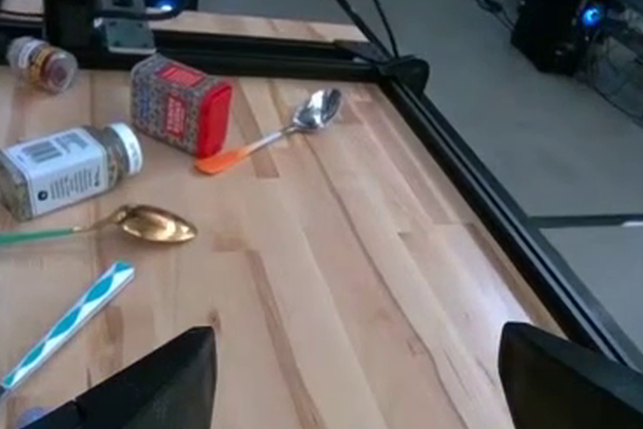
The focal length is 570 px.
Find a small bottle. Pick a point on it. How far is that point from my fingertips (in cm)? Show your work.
Where the fingertips would meet: pixel (373, 356), depth ≈ 10.9 cm
Small bottle: pixel (54, 170), depth ≈ 41.9 cm
Ahead = object depth - fingertip depth = 41.9 - 10.9 = 31.0 cm
Right of the fingertips ≈ -20.6 cm
Down from the fingertips ≈ -8.5 cm
Distance = sqrt(ahead^2 + right^2 + down^2) = sqrt(31.0^2 + (-20.6)^2 + (-8.5)^2) = 38.2 cm
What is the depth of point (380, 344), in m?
0.416
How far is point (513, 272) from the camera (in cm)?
50.6
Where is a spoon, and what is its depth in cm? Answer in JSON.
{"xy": [314, 114], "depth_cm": 60.0}
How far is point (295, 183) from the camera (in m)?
0.537
